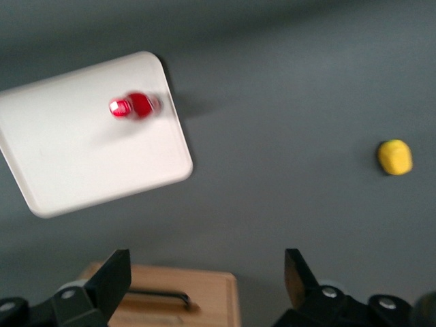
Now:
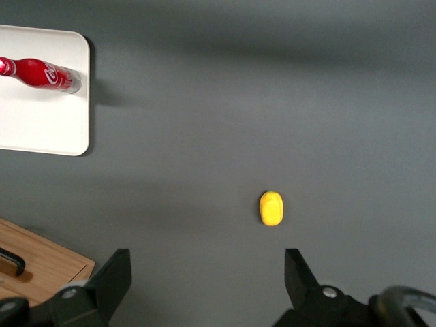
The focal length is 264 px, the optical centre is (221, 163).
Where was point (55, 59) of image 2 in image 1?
[130, 88]
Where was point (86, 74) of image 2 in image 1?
[166, 91]
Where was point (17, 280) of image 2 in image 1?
[190, 314]
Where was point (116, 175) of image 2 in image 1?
[227, 182]
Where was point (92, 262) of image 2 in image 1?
[230, 274]
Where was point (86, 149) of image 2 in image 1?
[192, 169]
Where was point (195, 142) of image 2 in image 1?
[297, 119]
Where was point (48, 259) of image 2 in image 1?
[197, 286]
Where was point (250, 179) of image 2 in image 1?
[362, 136]
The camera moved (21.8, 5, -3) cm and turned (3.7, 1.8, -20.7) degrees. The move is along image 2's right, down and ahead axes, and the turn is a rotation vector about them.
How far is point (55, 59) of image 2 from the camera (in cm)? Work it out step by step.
Match in image 1: (130, 88)
Lens distortion: small
With the camera's turn undone = (130, 88) rotated by (-3.7, -1.8, 20.7) degrees = (152, 77)
Parallax in x = 152 - 55 = 97 px
Pixels from centre = 152 - 221 = -69 px
Depth = (focal length * move right - pixels from centre * move ahead) / parallax = (264 * 21.8 - (-69) * (-3)) / 97 = (5755.2 - 207) / 97 = 5548.2 / 97 = 57.2 cm
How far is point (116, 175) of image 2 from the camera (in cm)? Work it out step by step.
Match in image 1: (227, 182)
Lens distortion: small
With the camera's turn undone = (227, 182) rotated by (-3.7, -1.8, 20.7) degrees = (209, 198)
Parallax in x = 209 - 116 = 93 px
Pixels from centre = 209 - 221 = -12 px
Depth = (focal length * move right - pixels from centre * move ahead) / parallax = (264 * 21.8 - (-12) * (-3)) / 93 = (5755.2 - 36) / 93 = 5719.2 / 93 = 61.5 cm
